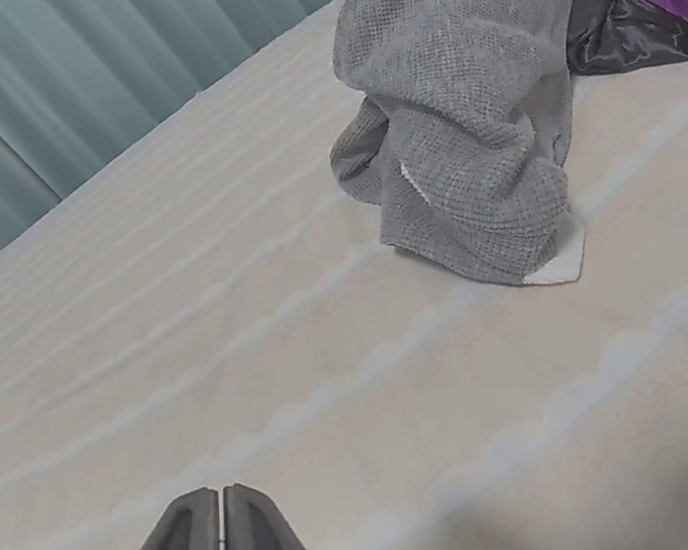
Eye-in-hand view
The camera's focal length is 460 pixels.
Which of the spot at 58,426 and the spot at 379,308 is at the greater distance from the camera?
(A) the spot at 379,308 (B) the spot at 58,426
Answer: (B) the spot at 58,426
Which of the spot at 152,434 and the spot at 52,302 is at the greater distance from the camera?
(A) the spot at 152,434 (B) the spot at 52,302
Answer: (B) the spot at 52,302
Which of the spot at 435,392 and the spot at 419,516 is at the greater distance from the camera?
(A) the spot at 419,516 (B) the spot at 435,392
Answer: (B) the spot at 435,392
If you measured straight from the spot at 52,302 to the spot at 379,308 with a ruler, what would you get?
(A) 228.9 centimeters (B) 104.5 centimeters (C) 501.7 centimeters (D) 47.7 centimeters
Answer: (D) 47.7 centimeters
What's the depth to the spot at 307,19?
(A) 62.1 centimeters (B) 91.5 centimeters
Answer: (B) 91.5 centimeters
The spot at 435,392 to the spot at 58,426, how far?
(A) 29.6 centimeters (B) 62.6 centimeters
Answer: (A) 29.6 centimeters
